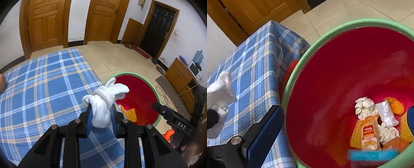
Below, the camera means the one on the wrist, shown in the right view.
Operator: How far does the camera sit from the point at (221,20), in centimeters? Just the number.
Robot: 148.4
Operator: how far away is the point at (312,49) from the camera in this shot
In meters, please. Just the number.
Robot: 0.281
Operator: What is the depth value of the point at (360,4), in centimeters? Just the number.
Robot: 122.1
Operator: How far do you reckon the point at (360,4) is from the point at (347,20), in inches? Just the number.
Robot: 9.1
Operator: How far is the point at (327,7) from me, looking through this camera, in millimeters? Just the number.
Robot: 1489
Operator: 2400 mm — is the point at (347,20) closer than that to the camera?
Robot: Yes.
